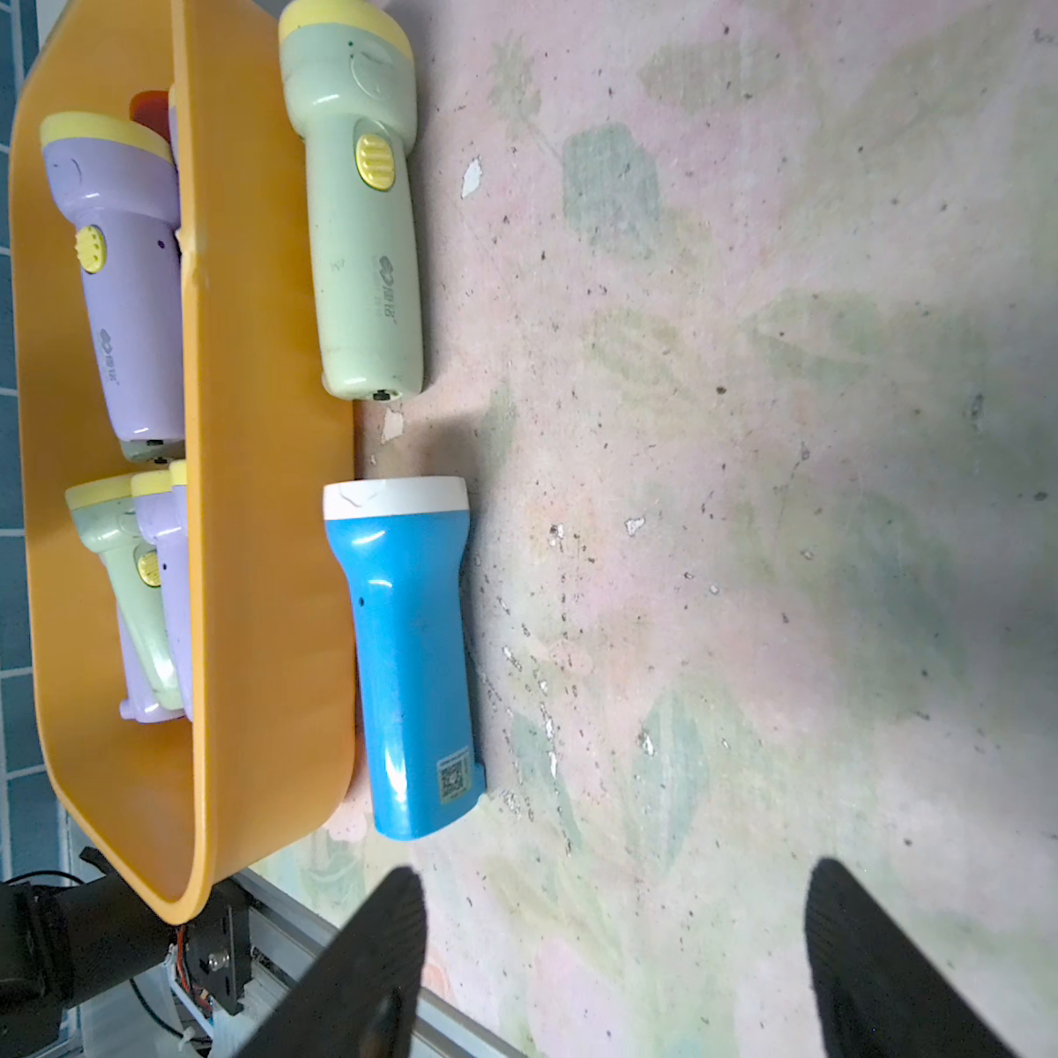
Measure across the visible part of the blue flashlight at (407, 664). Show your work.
Real size ≈ 11.4 cm
Edges: (395, 479), (420, 837)
Size in the image = √((420 - 395)² + (837 - 479)²) = 359 px
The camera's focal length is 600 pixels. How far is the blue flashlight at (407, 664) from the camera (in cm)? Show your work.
Distance from the camera = focal length · real size / size in the image = 600 · 11.4 / 359 = 19.1 cm
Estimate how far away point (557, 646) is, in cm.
20.5
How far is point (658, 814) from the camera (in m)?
0.184
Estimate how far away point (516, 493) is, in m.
0.214
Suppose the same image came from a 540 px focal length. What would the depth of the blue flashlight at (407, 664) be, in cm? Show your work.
Distance from the camera = focal length · real size / size in the image = 540 · 11.4 / 359 = 17.1 cm
